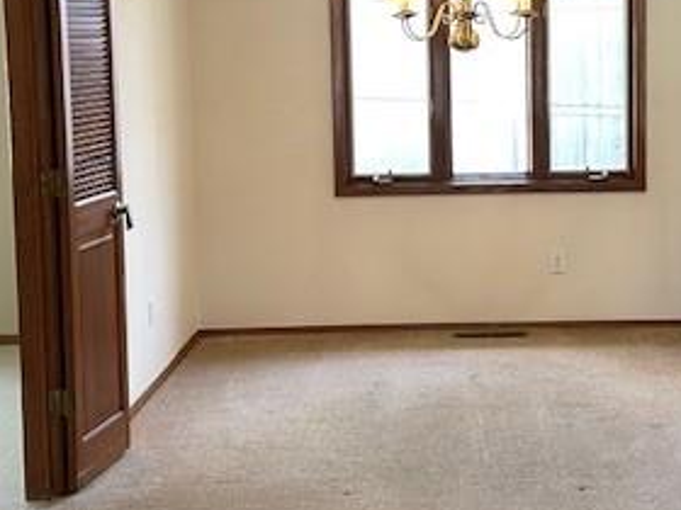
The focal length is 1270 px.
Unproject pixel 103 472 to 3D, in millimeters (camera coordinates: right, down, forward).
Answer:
(-852, 785, 4828)

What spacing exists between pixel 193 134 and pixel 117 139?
165cm

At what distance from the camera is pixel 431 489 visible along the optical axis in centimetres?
450

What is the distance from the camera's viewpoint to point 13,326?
6.94m

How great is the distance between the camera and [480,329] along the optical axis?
6.73 m

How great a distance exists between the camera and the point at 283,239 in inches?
267

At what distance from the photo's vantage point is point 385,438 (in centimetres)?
509

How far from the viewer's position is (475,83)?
6.64 metres

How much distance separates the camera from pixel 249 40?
661 cm

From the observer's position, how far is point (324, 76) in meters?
6.60

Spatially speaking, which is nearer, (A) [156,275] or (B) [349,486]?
(B) [349,486]

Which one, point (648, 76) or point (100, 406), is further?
point (648, 76)

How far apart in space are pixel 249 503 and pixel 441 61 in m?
2.92

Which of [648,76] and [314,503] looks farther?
[648,76]

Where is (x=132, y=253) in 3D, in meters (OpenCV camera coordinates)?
(-0.88, -0.01, 5.56)

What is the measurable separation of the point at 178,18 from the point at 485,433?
2662 mm

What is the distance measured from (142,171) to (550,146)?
7.15 feet

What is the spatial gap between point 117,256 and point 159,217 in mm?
1065

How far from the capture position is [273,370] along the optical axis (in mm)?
6173

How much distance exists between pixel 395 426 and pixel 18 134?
1905 millimetres

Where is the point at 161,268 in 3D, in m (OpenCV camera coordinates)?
(-0.82, 0.06, 6.08)
